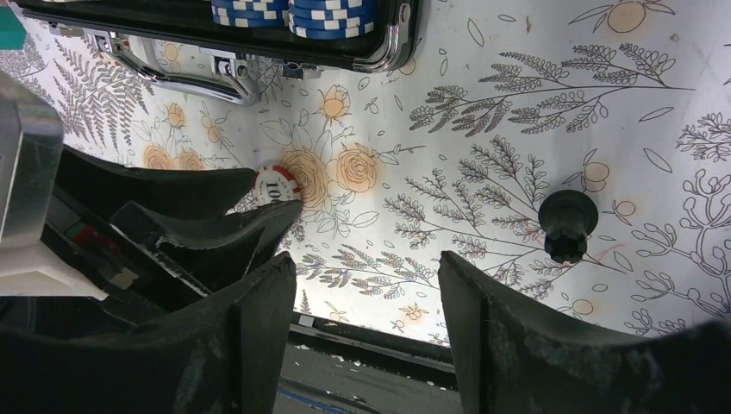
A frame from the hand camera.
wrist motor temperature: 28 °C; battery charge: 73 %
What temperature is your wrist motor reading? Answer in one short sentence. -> My wrist motor is reading 28 °C.
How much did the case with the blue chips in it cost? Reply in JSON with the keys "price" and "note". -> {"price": null, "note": "I can't tell the price from a photo."}
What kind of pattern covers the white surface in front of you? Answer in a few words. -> Leaves, branches and orange flowers
Distance of point 605,296 from the lens? -> It's about 0.178m away.
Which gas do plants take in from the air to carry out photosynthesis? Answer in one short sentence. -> Plants take in carbon dioxide for photosynthesis.
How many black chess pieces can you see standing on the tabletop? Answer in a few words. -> Just one
